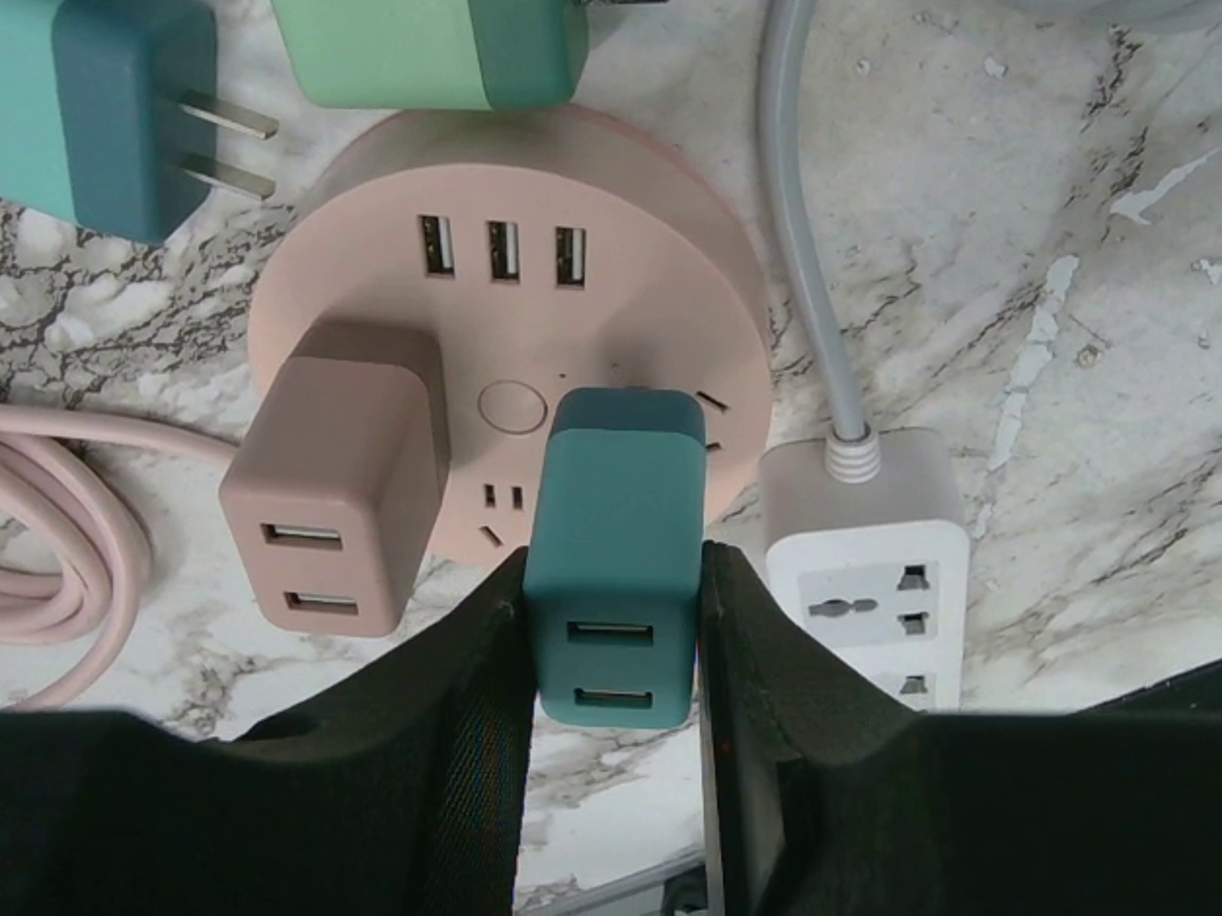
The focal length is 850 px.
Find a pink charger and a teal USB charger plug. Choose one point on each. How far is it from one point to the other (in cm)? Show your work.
Pink charger: at (332, 492), depth ≈ 13.2 cm
Teal USB charger plug: at (614, 546), depth ≈ 12.3 cm
Gap in the image plane ≈ 4.6 cm
Depth gap = 13.2 − 12.3 = 0.9 cm
Total distance = √(gap in the image plane² + depth gap²) = √(4.6² + 0.9²) = 4.7 cm
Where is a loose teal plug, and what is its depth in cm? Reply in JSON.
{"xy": [34, 88], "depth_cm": 13.6}
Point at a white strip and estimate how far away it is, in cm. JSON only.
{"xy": [864, 562], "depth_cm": 20.3}
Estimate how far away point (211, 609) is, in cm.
28.1
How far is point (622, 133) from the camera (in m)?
0.157
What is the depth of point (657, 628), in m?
0.122
